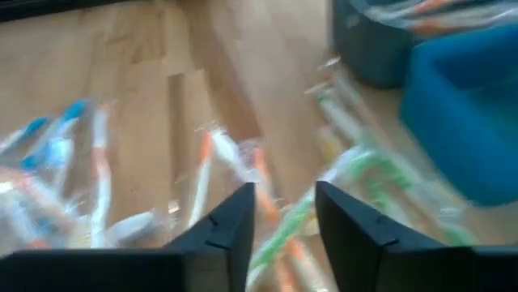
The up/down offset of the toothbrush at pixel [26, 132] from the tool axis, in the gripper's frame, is 0.022 metres down.
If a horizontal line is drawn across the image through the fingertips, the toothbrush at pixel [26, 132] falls above it.
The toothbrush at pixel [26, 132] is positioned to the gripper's left.
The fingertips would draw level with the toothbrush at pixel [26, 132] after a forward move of 0.146 metres.
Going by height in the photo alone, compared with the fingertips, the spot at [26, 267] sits lower.
